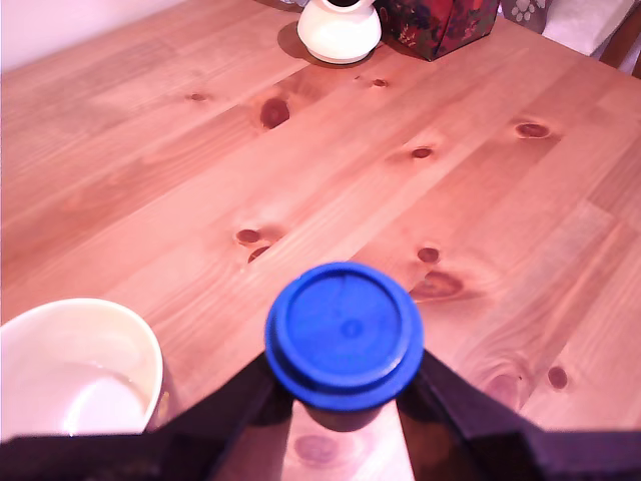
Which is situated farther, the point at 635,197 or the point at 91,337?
the point at 635,197

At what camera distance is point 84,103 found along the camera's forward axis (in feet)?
1.326

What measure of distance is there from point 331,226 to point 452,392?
0.243 meters

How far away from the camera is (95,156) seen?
14.35 inches

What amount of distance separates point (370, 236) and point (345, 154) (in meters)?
0.088

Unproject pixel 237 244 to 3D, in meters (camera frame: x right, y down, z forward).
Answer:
(-0.057, 0.002, 0.318)

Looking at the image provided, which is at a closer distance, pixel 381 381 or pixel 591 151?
pixel 381 381

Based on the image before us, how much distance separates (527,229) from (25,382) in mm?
323

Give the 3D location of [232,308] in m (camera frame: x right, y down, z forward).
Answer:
(-0.054, 0.043, 0.287)

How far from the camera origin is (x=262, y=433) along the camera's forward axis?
9.6cm

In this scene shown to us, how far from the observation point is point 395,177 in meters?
0.365

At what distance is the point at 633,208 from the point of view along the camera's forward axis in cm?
35.5

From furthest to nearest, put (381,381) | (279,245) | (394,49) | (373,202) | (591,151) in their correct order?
(394,49), (591,151), (373,202), (279,245), (381,381)

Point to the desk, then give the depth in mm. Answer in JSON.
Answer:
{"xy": [481, 200], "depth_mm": 353}

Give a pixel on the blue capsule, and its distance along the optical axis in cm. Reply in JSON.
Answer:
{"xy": [345, 333], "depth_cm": 9.1}

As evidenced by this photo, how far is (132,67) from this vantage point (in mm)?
440

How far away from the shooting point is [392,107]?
16.59 inches

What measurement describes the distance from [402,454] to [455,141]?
10.35 inches

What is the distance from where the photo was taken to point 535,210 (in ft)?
1.146
